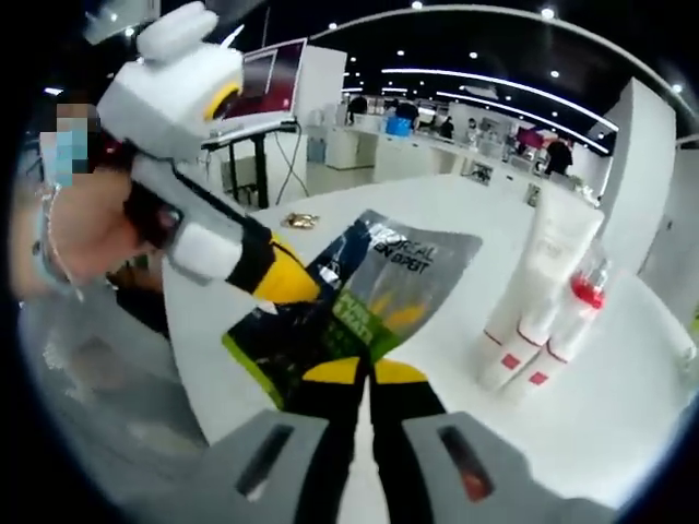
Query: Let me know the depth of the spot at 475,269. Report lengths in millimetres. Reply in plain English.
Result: The distance between the camera and the spot at 475,269 comes out to 350 millimetres.
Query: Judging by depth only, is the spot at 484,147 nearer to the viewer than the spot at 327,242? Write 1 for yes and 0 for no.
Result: 0
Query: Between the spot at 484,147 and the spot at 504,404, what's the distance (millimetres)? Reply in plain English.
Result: Taking depth into account, the spot at 484,147 and the spot at 504,404 are 4635 millimetres apart.
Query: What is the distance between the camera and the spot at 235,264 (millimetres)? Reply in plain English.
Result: Looking through the camera, the spot at 235,264 is about 93 millimetres away.
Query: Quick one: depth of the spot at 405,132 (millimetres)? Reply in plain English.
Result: Relative to the camera, the spot at 405,132 sits at a depth of 2746 millimetres.
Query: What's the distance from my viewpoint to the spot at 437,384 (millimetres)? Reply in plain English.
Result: From the viewpoint of this photo, the spot at 437,384 is 185 millimetres away.
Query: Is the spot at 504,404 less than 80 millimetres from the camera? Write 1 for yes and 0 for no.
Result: 0
